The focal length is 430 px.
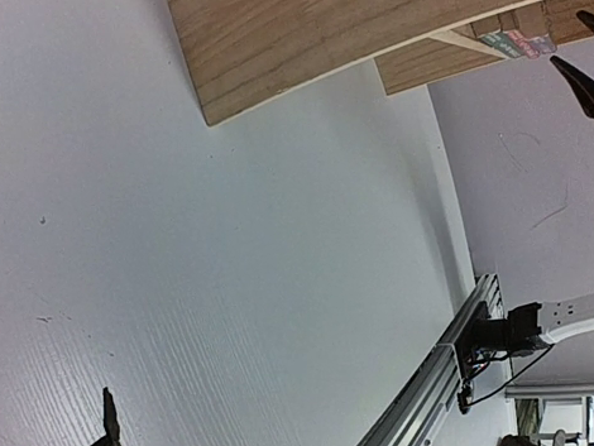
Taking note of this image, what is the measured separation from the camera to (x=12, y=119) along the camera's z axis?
0.235 metres

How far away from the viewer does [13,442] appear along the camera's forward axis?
19.8 cm

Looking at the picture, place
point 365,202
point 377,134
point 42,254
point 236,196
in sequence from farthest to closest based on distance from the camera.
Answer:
point 377,134, point 365,202, point 236,196, point 42,254

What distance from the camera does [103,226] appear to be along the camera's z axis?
278 millimetres

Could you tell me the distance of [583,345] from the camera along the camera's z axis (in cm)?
80.3

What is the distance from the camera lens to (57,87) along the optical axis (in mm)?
262

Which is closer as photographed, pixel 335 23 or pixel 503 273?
pixel 335 23

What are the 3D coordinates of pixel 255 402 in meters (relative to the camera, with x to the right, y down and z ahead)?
(-0.037, 0.156, 0.355)

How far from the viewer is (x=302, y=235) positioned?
44.3 cm

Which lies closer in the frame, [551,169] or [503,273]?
[551,169]

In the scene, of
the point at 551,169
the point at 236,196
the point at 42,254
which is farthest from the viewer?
the point at 551,169

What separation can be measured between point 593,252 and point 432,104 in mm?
462

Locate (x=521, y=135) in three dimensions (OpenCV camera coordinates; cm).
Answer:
(44.7, -18.0, 77.7)

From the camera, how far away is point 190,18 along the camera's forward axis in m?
0.340

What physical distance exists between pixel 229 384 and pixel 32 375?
0.164 m

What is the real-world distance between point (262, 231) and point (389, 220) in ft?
0.837

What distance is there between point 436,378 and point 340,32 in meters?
0.532

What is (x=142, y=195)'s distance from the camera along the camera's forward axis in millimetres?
307

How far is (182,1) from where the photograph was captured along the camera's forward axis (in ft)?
1.113

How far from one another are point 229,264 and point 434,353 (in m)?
0.428

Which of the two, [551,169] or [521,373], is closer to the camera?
[551,169]

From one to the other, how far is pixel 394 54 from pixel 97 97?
48.4 cm

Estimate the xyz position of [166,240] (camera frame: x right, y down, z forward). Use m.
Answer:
(-0.099, 0.013, 0.318)
